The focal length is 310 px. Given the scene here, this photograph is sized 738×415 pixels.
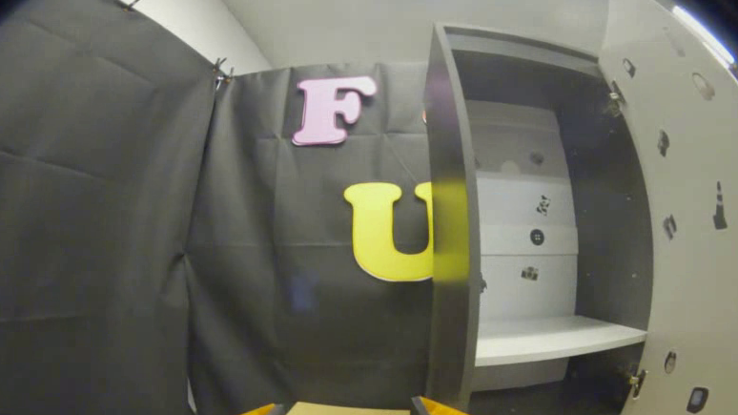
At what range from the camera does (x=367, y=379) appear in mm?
804

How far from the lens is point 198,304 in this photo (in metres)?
0.87

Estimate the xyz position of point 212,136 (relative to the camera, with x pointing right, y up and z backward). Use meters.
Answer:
(-0.604, 0.338, -1.062)

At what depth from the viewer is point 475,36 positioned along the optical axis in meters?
0.52

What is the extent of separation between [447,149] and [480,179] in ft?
0.84

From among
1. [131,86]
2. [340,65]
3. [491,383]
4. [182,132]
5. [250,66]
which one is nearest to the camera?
[491,383]

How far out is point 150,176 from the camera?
2.591 feet

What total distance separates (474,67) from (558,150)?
1.241 feet

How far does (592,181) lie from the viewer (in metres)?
0.61

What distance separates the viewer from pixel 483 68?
23.33 inches

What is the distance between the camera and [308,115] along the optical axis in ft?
3.55

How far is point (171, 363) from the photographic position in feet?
2.29

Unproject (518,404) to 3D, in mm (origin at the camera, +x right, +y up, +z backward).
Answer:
(348, -473, -479)

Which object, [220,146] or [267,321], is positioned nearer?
[267,321]

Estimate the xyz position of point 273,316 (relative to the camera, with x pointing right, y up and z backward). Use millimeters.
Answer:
(-304, -386, -873)

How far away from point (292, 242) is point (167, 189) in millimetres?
487

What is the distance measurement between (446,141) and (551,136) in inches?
18.32

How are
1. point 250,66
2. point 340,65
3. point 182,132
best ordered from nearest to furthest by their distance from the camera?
point 182,132 → point 340,65 → point 250,66

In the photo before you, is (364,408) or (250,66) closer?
(364,408)

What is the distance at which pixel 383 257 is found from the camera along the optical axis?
2.908 feet

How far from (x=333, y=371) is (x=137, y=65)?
1.34 m

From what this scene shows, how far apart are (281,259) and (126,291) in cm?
50.4
